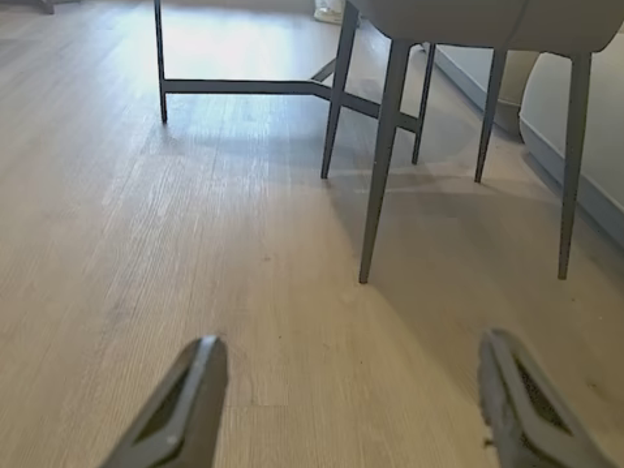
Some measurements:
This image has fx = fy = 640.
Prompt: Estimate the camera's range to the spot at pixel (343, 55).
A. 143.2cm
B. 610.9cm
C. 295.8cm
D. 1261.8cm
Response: A

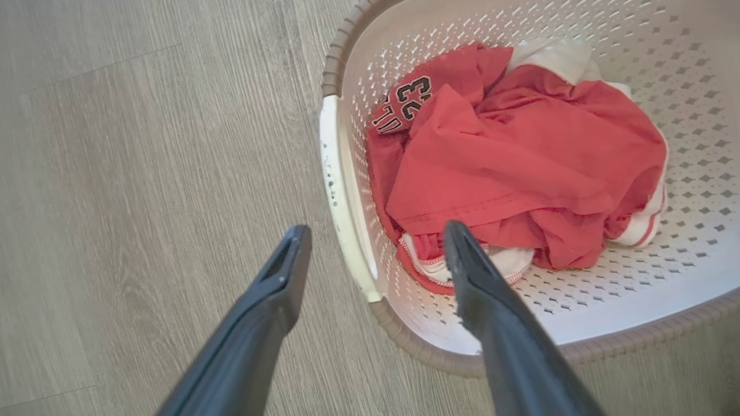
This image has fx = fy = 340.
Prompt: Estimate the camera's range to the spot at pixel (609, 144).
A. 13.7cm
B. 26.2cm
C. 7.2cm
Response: B

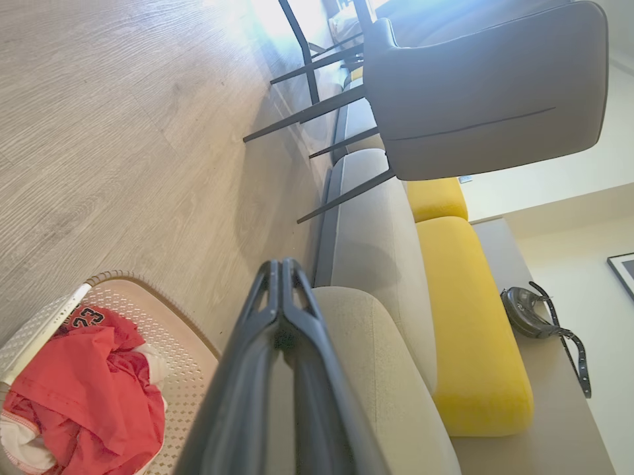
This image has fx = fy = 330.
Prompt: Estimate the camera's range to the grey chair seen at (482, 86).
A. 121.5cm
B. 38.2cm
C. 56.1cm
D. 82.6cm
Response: D

